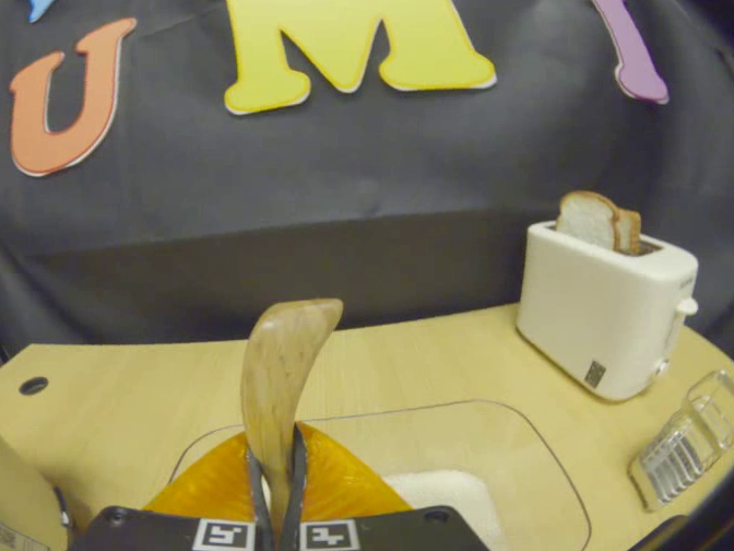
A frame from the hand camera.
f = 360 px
how about point (393, 126), is it farther than 20 cm from the camera
Write 1 for yes and 0 for no.
1
Along the optical axis, what's the offset from point (339, 496) to point (577, 250)? Report lengths in cm. Just the number.
26.5
Which sits further from the lens, point (458, 414) or point (156, 189)?
point (156, 189)
How much distance lies between point (458, 414) and point (201, 361), point to point? Report lengths in cm. Just the number.
33.2
Tell me how far it is between point (518, 224) and point (577, 250). Report lengths in cm. Just the number.
14.1
